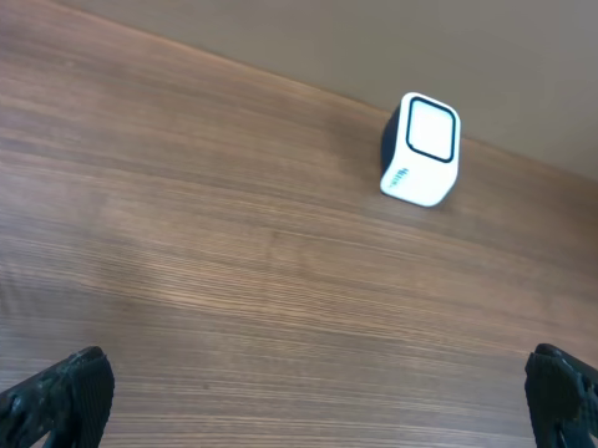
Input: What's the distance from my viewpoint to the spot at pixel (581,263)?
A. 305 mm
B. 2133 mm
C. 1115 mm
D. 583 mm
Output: D. 583 mm
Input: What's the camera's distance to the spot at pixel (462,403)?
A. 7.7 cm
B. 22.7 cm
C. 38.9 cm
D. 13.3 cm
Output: C. 38.9 cm
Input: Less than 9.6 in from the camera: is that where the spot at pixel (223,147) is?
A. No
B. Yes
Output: A. No
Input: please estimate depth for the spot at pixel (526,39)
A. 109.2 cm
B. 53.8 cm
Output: B. 53.8 cm
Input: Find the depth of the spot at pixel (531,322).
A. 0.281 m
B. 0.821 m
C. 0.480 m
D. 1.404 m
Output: C. 0.480 m
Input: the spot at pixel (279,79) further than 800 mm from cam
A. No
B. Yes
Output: A. No
